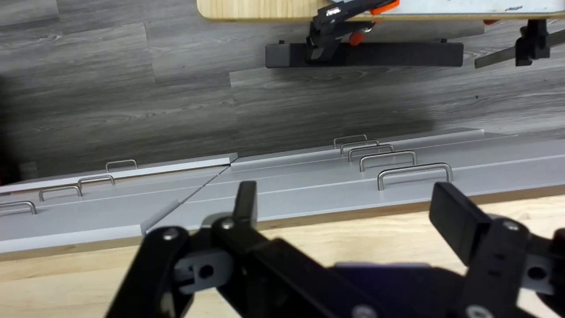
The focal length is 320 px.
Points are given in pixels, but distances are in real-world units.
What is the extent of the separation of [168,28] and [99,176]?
0.60 metres

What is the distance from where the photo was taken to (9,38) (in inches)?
49.36

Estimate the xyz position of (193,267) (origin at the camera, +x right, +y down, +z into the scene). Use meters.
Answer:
(-0.031, 0.036, 0.110)

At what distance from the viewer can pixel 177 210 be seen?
1.753 ft

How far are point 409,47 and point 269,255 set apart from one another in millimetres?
1187

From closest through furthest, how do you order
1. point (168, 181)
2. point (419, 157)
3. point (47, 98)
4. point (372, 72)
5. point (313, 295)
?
point (313, 295)
point (419, 157)
point (168, 181)
point (372, 72)
point (47, 98)

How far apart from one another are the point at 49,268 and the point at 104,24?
1127 mm

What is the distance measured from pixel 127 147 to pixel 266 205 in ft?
3.30

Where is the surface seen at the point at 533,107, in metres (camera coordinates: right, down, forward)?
(0.904, -0.193, 1.177)

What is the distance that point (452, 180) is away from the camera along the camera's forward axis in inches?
18.61

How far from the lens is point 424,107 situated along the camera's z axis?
1198 millimetres

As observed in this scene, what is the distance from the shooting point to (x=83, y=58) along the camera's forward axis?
1.25 metres

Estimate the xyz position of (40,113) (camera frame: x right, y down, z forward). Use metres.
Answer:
(-0.967, -0.185, 1.285)

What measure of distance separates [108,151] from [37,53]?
0.46 meters

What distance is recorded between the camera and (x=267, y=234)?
37.7 centimetres

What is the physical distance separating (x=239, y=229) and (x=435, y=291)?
0.205 feet

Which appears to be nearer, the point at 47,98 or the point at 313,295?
the point at 313,295

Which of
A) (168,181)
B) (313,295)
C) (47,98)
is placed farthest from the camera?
(47,98)

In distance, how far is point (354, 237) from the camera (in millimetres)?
374

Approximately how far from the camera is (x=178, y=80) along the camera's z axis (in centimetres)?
124.0

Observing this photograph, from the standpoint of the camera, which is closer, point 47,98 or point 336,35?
point 336,35

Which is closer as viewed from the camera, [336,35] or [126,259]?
[126,259]

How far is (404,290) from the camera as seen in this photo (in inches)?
3.41
